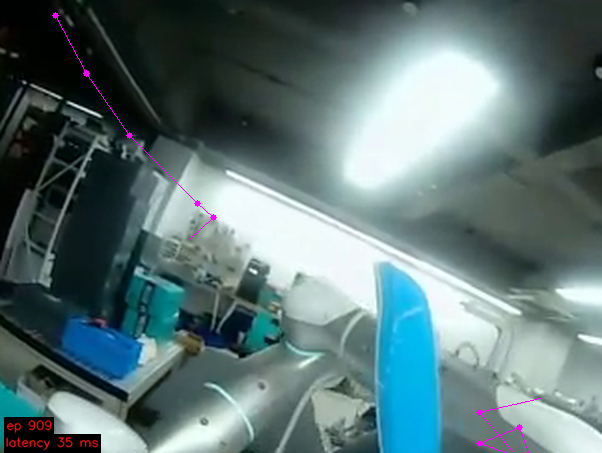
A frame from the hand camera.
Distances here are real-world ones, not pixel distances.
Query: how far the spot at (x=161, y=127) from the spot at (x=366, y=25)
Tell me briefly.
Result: 359 cm or so.
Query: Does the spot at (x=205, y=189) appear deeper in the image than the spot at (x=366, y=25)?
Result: Yes.
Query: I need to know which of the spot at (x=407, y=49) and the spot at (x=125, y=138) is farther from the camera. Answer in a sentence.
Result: My answer is the spot at (x=125, y=138).
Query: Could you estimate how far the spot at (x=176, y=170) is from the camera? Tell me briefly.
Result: Somewhere near 534 cm.
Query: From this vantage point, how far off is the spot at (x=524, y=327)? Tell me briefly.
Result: Estimated at 489 cm.
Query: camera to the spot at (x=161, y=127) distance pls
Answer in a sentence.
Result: It's roughly 508 cm from the lens.
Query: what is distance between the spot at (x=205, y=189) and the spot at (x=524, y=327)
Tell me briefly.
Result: Estimated: 498 cm.
